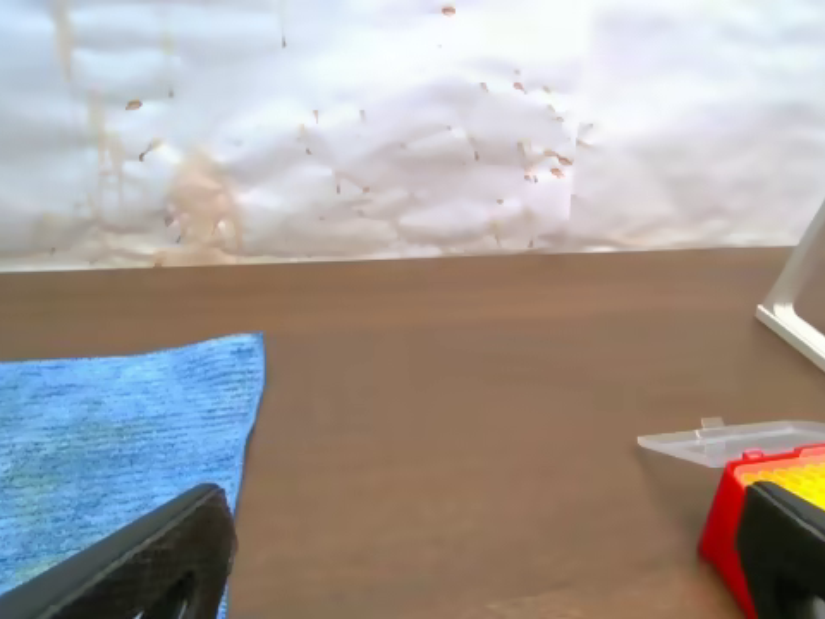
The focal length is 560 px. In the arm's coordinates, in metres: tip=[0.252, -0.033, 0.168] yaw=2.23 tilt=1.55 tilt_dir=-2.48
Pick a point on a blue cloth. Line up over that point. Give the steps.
Blue cloth: pixel (76, 439)
Where the gripper would land: below the image
Offset right in the image ~ -0.250 m
Offset up in the image ~ 0.184 m
Image right, in the arm's axes = (cos(yaw), sin(yaw)) = (cos(2.23), sin(2.23)) = (-0.612, 0.790)
Image up, in the arm's axes = (-sin(yaw), cos(yaw)) = (-0.790, -0.612)
Move = offset right * image right + offset up * image up = -0.250 * (-0.612, 0.790) + 0.184 * (-0.790, -0.612) = (0.008, -0.310) m
Target = tip + move = (0.252, -0.033) + (0.008, -0.310) = (0.260, -0.343) m
Distance to move = sqrt(0.008**2 + (-0.310)**2) = 0.310 m
Lined up to begin with (within 0.02 m)? 0.310 >= 0.02, so no
